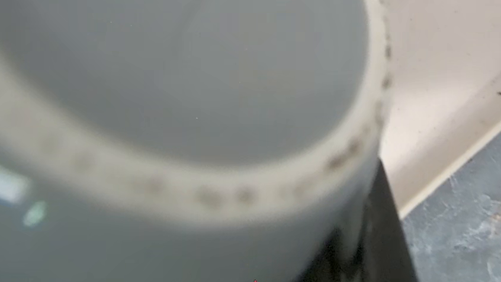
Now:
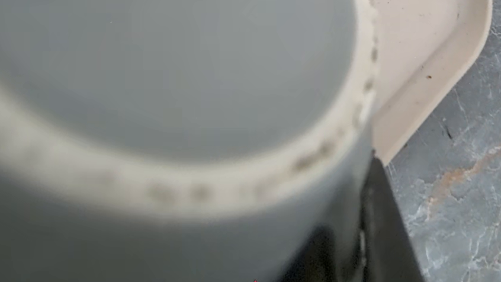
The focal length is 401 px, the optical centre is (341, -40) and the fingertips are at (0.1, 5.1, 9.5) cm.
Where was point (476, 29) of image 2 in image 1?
out of view
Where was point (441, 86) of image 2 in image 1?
out of view
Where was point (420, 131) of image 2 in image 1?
[488, 147]
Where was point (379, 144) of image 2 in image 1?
[437, 159]
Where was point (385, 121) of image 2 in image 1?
[448, 135]
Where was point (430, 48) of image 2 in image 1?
out of view
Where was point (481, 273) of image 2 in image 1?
out of view
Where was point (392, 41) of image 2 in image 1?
[458, 53]
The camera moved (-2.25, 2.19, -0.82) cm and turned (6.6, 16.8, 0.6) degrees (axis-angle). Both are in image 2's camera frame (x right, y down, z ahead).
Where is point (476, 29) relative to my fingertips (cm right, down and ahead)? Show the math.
Same point in image 1: out of view, so can't triangulate
Estimated depth ≈ 18.8 cm
Right of the camera ≈ 6.3 cm
Down from the camera ≈ 3.0 cm
Offset = (right, down, depth) − fingertips = (6.3, 3.0, 18.8) − (0.1, 5.1, 9.5) = (6.2, -2.1, 9.3) cm
Between the fingers? no
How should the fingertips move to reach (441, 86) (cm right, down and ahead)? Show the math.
Same point in image 1: out of view, so can't triangulate
Estimated depth ≈ 17.4 cm
Right of the camera ≈ 4.3 cm
Down from the camera ≈ 5.1 cm
Offset = (right, down, depth) − fingertips = (4.3, 5.1, 17.4) − (0.1, 5.1, 9.5) = (4.2, 0.0, 7.9) cm
Between the fingers? no
